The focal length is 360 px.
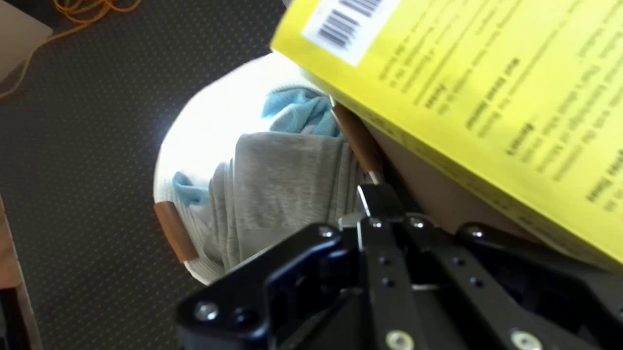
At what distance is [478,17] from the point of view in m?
0.12

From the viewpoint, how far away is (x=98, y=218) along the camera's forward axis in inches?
43.45

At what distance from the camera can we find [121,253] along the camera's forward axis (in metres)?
1.05

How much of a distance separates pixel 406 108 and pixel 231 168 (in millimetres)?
504

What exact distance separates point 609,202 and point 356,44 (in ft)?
0.31

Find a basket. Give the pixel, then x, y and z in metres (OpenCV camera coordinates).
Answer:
(204, 131), at (-0.202, -0.083, 0.661)

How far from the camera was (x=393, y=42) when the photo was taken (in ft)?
0.42

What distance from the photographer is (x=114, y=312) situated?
1.01 meters

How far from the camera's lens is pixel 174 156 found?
64.9 centimetres

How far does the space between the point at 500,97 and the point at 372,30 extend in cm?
5.1

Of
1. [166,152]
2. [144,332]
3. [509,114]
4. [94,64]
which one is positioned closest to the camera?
[509,114]

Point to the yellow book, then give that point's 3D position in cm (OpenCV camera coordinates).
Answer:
(486,116), at (5.6, -1.9, 11.5)

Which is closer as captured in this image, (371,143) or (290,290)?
(290,290)

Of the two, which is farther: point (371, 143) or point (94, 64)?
point (94, 64)

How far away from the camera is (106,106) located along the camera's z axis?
3.884 ft

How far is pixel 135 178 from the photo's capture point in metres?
1.09

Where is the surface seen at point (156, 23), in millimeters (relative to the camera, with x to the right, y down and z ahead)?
(-524, -508, 1189)

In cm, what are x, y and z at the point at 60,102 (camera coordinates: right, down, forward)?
(-89.0, -25.7, 125.3)

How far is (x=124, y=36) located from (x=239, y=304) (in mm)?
1394
